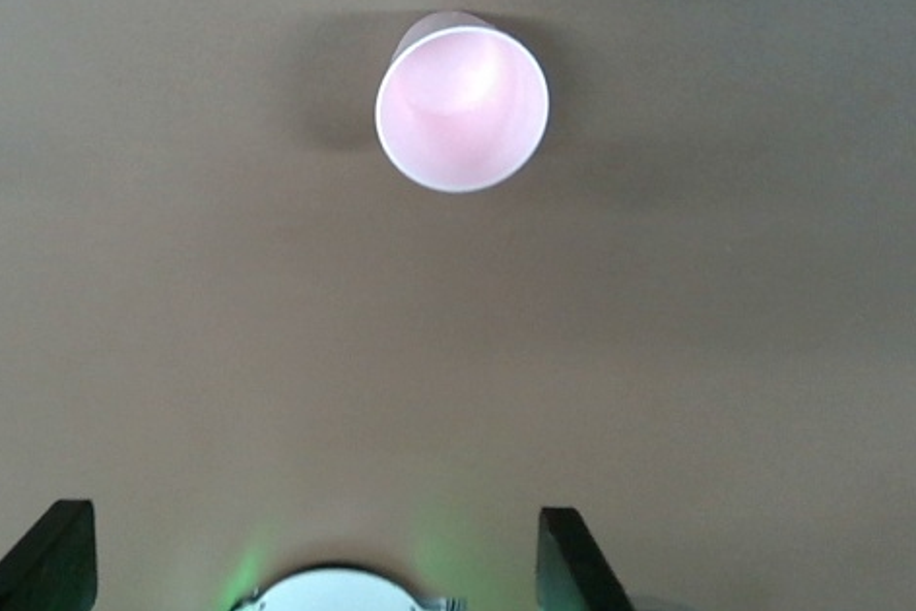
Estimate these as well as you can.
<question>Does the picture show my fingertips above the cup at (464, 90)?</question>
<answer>no</answer>
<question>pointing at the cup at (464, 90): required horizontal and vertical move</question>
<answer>right: 6.3 cm / up: 13.4 cm</answer>
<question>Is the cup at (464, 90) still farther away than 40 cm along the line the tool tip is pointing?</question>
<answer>no</answer>
